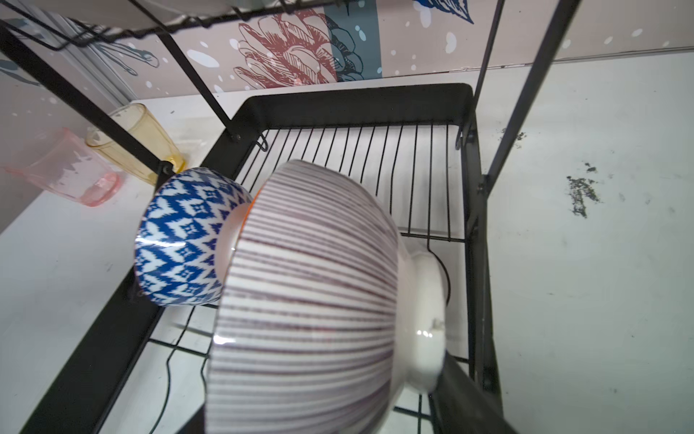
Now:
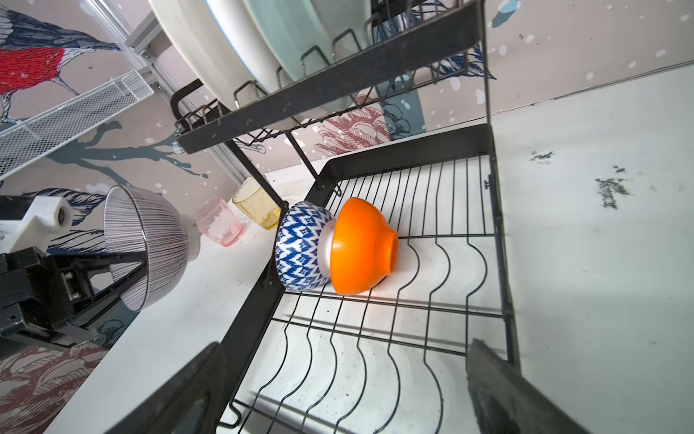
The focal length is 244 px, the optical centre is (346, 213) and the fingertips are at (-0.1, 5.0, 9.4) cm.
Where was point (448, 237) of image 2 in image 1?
[405, 235]
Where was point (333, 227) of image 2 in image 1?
[244, 216]
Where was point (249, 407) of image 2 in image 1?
out of view
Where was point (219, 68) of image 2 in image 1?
out of view
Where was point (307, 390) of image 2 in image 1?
out of view
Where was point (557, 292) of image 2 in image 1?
[521, 322]
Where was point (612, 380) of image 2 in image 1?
out of view
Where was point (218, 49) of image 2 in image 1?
out of view
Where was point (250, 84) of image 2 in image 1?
out of view
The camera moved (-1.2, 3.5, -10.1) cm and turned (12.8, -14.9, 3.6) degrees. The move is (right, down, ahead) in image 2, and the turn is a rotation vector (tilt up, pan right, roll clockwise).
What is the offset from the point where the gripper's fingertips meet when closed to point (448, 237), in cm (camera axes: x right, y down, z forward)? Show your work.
Same point in image 1: (405, 235)
Lens distortion: small
Without the rotation = (405, 235) rotated by (-12.8, 14.9, -3.6) degrees = (487, 291)
Parallax in y = 291 - 237 = 54 px
Pixels from centre = 291 - 213 = 78 px
Depth = (focal length × move down - pixels from centre × move ahead) / parallax = (244 × 3.5 - 78 × (-10.1)) / 54 = (854 - (-787.8)) / 54 = 1641.8 / 54 = 30.4 cm
Right of the camera ≈ 12.7 cm
Down from the camera ≈ 2.8 cm
Offset = (right, down, depth) - fingertips = (12.7, 2.8, 30.4) - (-0.1, 5.0, 9.4) = (12.8, -2.2, 21.0) cm
If I closed now, would that point be between the fingertips? no
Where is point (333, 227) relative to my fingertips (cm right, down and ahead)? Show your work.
Same point in image 1: (244, 216)
Lens distortion: small
Without the rotation = (244, 216) rotated by (-12.8, 14.9, -3.6) degrees = (313, 274)
Parallax in y = 274 - 227 = 47 px
Pixels from centre = 274 - 213 = 61 px
Depth = (focal length × move down - pixels from centre × move ahead) / parallax = (244 × 3.5 - 61 × (-10.1)) / 47 = (854 - (-616.1)) / 47 = 1470.1 / 47 = 31.3 cm
Right of the camera = (x - centre x) × depth / focal length = (333 - 346) × 31.3 / 244 = -1.7 cm
Down from the camera = (y - centre y) × depth / focal length = (227 - 213) × 31.3 / 244 = 1.8 cm
Offset = (right, down, depth) - fingertips = (-1.7, 1.8, 31.3) - (-0.1, 5.0, 9.4) = (-1.6, -3.2, 21.9) cm
If I closed now, would that point be between the fingertips? no
